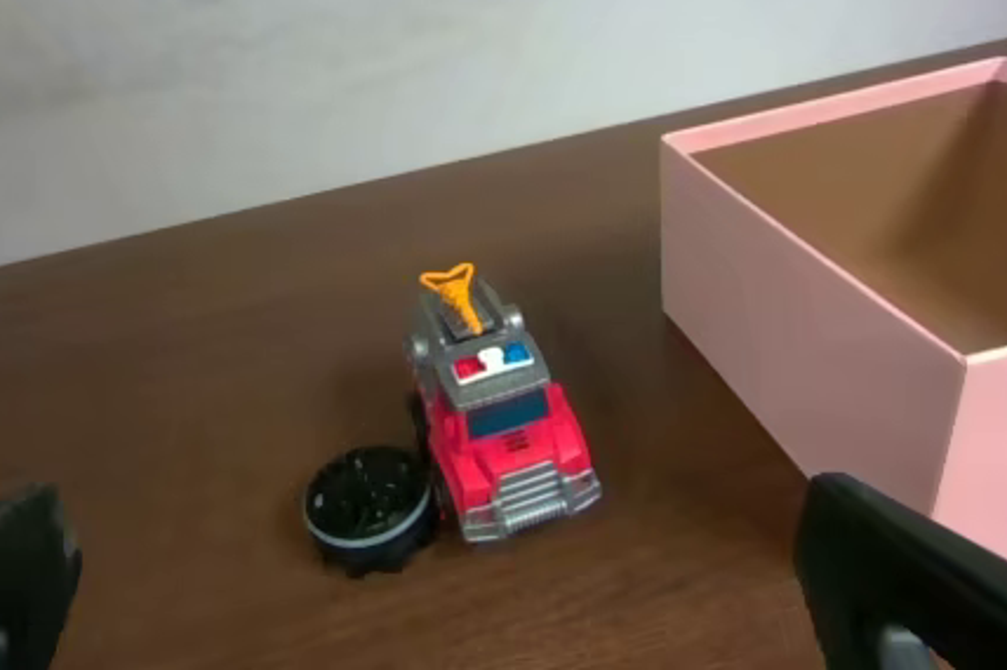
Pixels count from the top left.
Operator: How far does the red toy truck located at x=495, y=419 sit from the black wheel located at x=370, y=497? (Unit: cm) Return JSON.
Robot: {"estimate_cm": 6.4}
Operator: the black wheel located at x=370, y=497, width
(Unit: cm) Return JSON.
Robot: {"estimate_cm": 5.2}
